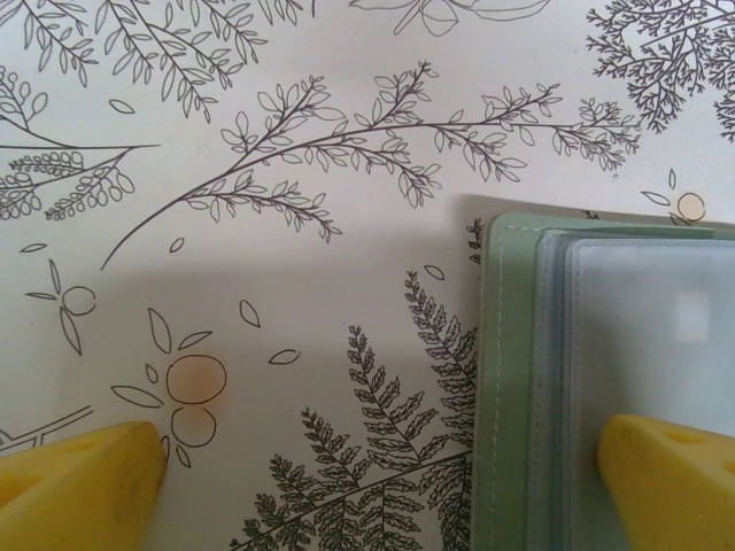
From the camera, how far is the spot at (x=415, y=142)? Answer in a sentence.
The spot at (x=415, y=142) lies at roughly 10.6 cm from the camera.

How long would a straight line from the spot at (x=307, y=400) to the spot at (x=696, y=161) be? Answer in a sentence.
The straight-line distance between the spot at (x=307, y=400) and the spot at (x=696, y=161) is 11.3 cm.

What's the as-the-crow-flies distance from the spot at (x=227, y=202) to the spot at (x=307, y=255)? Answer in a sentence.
The distance from the spot at (x=227, y=202) to the spot at (x=307, y=255) is 2.1 cm.

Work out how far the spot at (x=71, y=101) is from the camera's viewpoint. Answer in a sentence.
The spot at (x=71, y=101) has a depth from the camera of 9.9 cm.

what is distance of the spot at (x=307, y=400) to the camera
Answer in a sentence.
Judging by eye, the spot at (x=307, y=400) is 9.9 cm from the camera.

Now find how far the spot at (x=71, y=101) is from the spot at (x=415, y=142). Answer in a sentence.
The straight-line distance between the spot at (x=415, y=142) and the spot at (x=71, y=101) is 7.8 cm.

